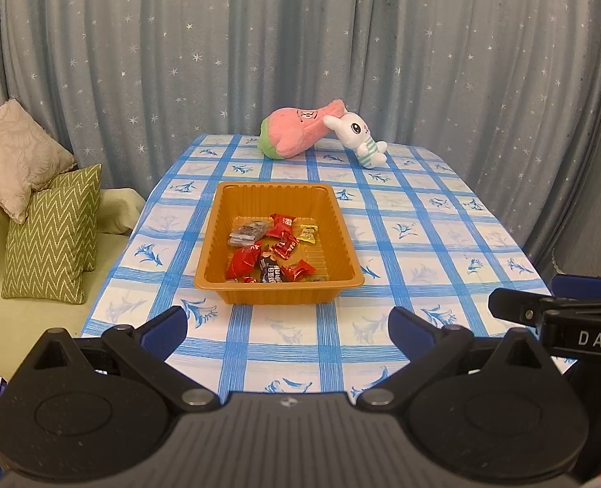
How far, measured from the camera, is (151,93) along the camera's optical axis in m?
0.885

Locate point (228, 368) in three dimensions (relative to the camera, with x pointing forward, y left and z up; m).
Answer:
(0.345, 0.086, -0.152)

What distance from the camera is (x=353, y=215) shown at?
627mm

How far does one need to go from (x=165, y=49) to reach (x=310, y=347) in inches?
38.78

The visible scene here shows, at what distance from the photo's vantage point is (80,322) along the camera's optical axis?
708mm

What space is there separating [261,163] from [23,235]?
823 millimetres

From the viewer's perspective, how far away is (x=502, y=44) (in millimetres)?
781

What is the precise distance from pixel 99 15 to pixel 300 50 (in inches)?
30.01

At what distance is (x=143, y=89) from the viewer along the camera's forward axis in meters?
0.864

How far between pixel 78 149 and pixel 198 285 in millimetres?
1069

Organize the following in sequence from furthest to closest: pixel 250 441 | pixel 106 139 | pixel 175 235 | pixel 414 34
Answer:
pixel 106 139, pixel 414 34, pixel 175 235, pixel 250 441

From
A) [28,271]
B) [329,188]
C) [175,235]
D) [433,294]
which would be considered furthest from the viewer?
[28,271]

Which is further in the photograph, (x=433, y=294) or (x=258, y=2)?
(x=258, y=2)

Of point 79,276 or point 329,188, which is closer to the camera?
point 329,188

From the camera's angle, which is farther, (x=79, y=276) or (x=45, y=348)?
(x=79, y=276)

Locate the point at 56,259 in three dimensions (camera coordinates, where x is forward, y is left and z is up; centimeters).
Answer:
(71.5, 73.5, -5.5)

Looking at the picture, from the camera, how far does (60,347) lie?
69mm

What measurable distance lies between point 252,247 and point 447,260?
0.358 metres

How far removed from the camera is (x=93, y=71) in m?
0.819

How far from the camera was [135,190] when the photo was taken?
3.636ft

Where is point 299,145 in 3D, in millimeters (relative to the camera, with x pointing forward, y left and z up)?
(748, 3, 247)

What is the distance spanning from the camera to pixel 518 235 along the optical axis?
1.241 meters

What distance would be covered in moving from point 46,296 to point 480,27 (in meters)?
1.701
